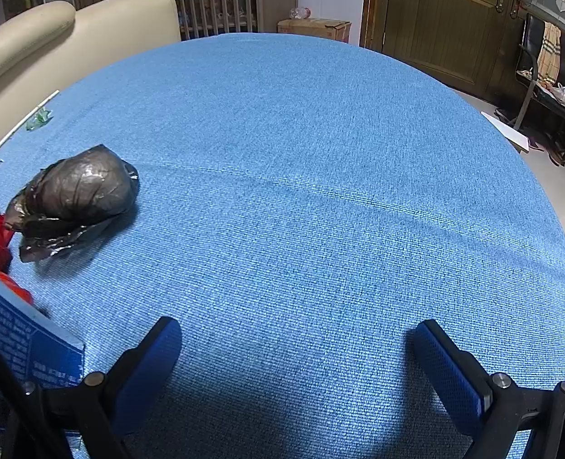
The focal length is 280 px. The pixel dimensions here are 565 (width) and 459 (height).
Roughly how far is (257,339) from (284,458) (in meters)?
0.05

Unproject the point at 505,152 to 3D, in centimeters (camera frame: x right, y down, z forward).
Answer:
(21.7, -7.8, 20.1)

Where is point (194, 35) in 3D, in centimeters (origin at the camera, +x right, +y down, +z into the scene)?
(-70.0, -151.1, 170.7)

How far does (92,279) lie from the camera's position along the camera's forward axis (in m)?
0.13

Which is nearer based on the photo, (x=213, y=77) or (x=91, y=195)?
(x=91, y=195)

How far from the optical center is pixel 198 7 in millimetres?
1514

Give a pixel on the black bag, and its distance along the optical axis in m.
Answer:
[77,195], 0.120 m

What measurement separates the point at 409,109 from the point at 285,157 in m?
0.15

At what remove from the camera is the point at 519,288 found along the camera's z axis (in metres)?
0.12

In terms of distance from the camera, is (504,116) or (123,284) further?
(504,116)

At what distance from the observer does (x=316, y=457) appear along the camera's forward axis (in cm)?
8.0

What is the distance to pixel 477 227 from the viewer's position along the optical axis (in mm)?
145

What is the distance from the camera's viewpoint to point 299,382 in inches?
3.93

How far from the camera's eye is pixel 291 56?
1.130 ft

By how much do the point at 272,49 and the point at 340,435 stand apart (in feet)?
1.54

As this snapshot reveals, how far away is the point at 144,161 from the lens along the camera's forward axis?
0.20m

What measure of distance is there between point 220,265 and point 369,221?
0.274ft

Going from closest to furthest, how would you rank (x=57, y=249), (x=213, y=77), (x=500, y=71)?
1. (x=57, y=249)
2. (x=213, y=77)
3. (x=500, y=71)
